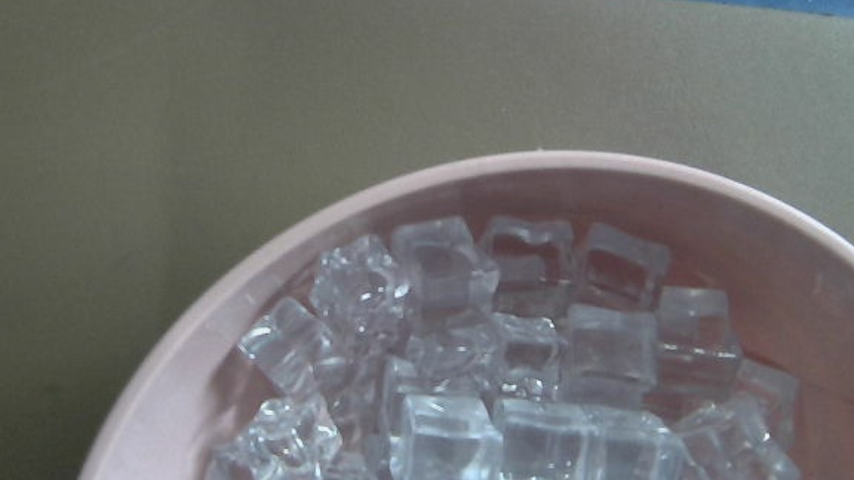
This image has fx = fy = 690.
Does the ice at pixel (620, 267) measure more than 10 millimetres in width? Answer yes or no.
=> yes
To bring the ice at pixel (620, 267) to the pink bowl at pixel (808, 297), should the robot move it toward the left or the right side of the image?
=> right
